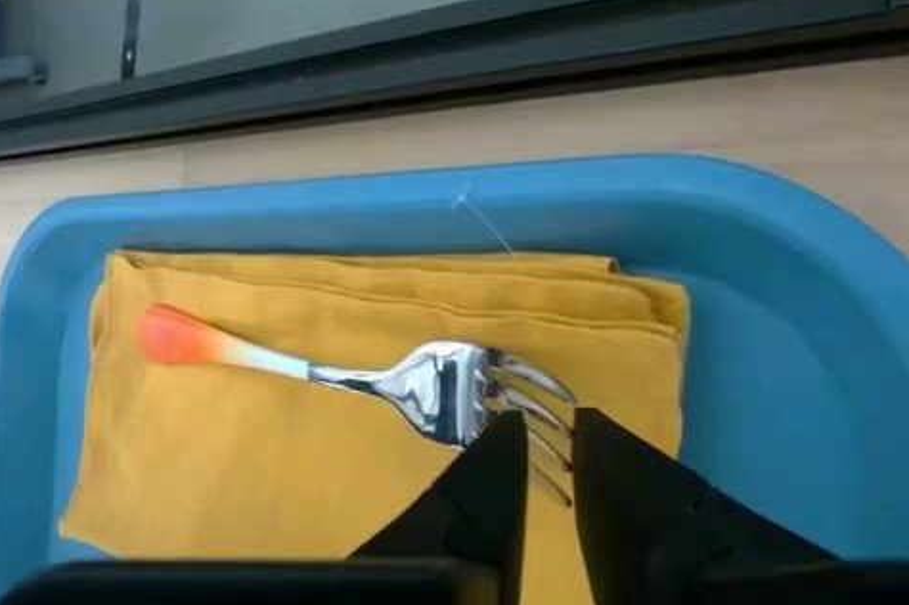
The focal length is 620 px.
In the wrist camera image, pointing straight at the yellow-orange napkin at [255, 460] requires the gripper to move down.
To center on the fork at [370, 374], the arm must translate left.
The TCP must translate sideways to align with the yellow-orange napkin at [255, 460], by 82 mm to the left.
